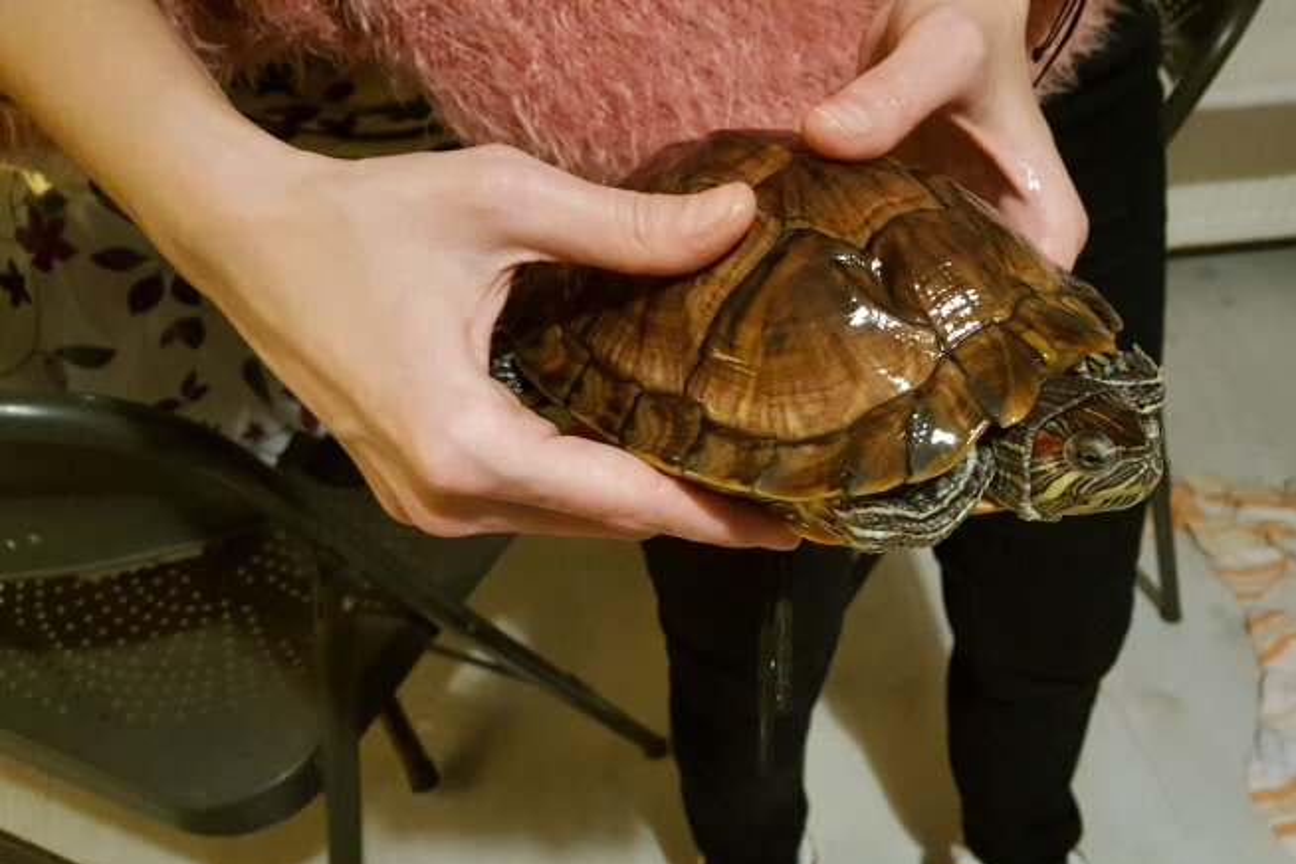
Can you tell me which is farther away, the turtle shell at pixel (809, 327) or point (161, 631)? Answer: Point (161, 631)
depth of point (968, 270)
Give it in cm. Answer: 36.7 centimetres
Need depth of point (765, 367) from the camera. Give it in cm. Answer: 36.8 centimetres
Estimate the distance from the camera to point (1035, 308). Give it in cm. Answer: 37.1 centimetres
